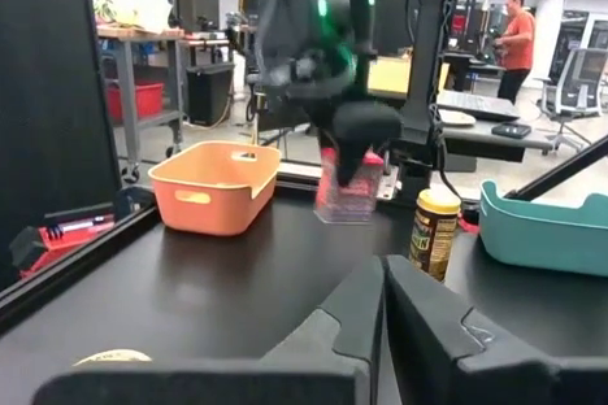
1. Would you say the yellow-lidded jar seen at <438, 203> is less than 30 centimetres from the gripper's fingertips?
nope
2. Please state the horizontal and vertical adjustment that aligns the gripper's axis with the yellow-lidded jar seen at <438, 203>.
right 9.4 centimetres; down 11.2 centimetres
